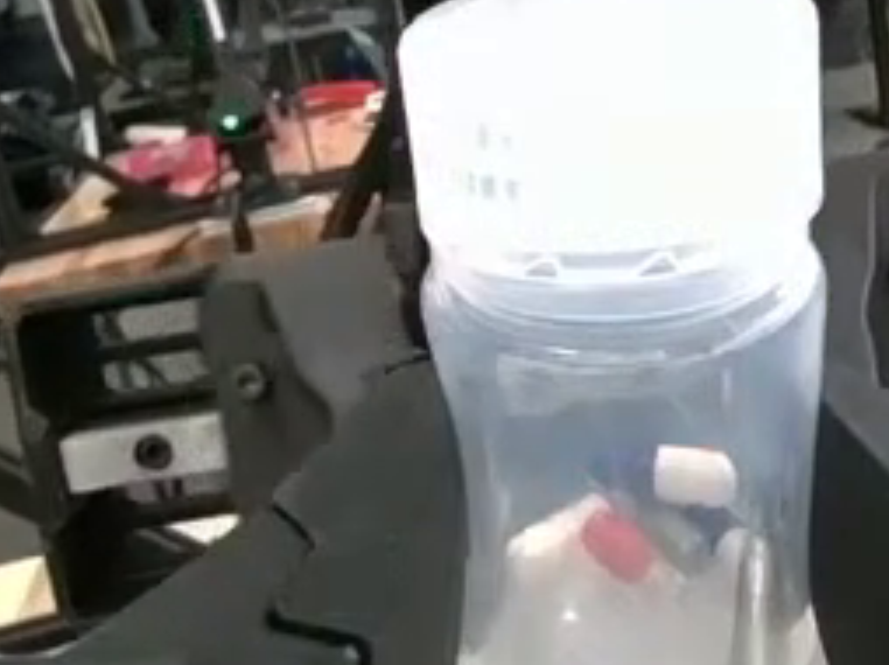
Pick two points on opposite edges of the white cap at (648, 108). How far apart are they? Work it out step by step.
True size ≈ 3.2 cm
Edge pixels: (406, 119), (822, 101)
Apparent size = √((822 - 406)² + (119 - 101)²) = 416 px
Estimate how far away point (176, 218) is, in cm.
161.2
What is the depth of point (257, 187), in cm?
165.5
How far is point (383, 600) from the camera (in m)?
0.07
